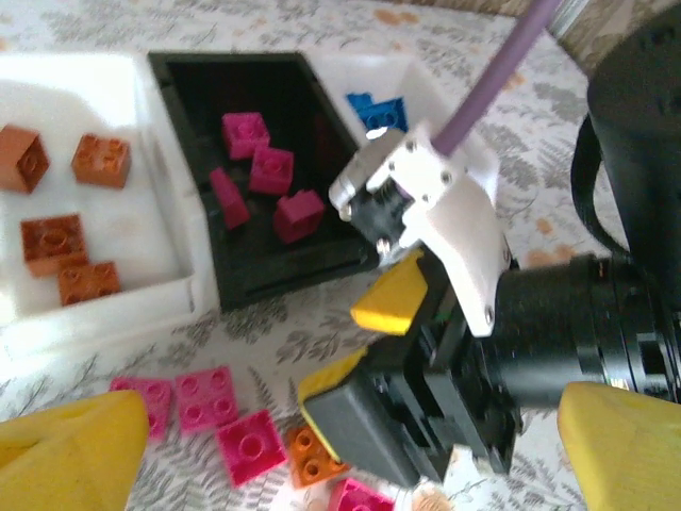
Point (462,480) nearer to the lens than the orange lego located at (314,457)? Reply YES or NO. Answer: NO
Could you work out the distance between point (614,333) and the orange lego located at (314,457) (millimetres)? Answer: 174 mm
how about point (267,31), is it farther than 270 mm from the camera
Reply YES or NO. Answer: YES
Which is further off, point (627,335) or point (93,83)? Answer: point (93,83)
Need depth of point (614,333) from the camera. (in millimetres) Answer: 130 mm
What depth does the camera see point (256,364) at (millimetres)? Answer: 274 mm
Need depth of point (543,345) from the camera. (in millimetres) Answer: 143 mm
Tell me the distance between point (627,335) and point (93,83). (in millimetres) Answer: 326 mm
